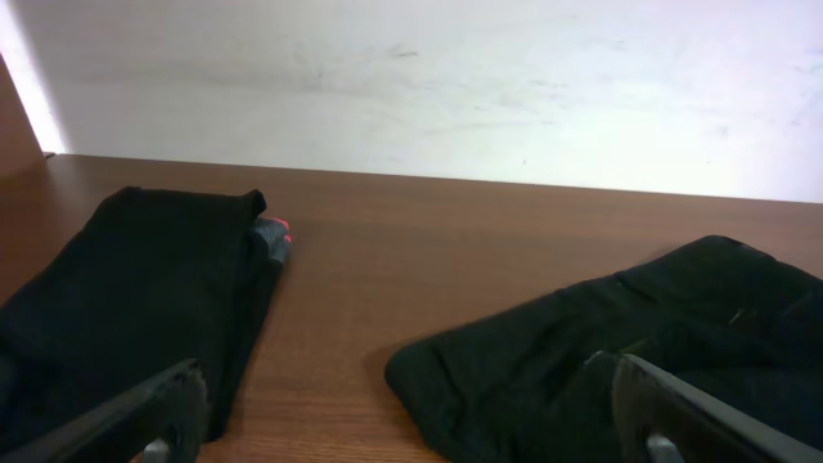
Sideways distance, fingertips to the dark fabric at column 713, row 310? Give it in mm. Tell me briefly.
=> It's 271 mm to the right.
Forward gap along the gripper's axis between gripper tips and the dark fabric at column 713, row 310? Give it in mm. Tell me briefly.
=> Still 234 mm.
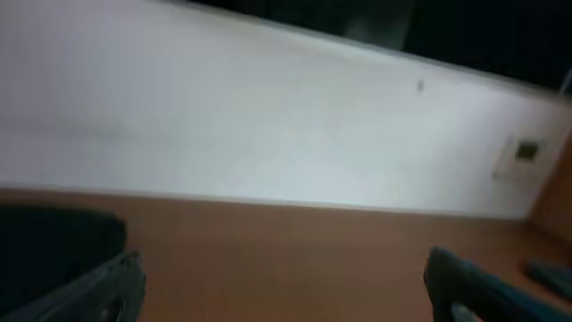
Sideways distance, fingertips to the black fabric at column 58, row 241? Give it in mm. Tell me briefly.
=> It's 284 mm to the left.
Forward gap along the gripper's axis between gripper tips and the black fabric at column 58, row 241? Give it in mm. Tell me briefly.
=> Still 205 mm.
